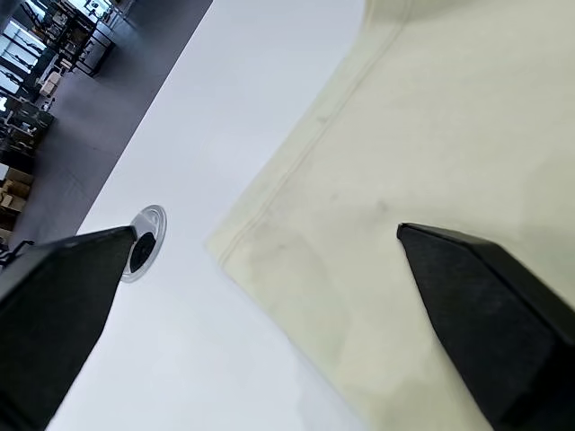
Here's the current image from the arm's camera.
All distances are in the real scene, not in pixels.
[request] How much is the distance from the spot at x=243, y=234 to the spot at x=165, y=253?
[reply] About 91 millimeters
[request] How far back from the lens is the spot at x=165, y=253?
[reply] About 215 millimeters
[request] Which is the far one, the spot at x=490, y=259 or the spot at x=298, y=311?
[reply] The spot at x=298, y=311
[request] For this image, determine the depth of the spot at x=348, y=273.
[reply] About 109 millimeters
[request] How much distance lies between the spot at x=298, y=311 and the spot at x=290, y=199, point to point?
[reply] About 60 millimeters
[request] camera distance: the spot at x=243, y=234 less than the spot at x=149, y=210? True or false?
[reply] True
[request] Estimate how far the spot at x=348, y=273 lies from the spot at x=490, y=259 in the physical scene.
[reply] About 54 millimeters
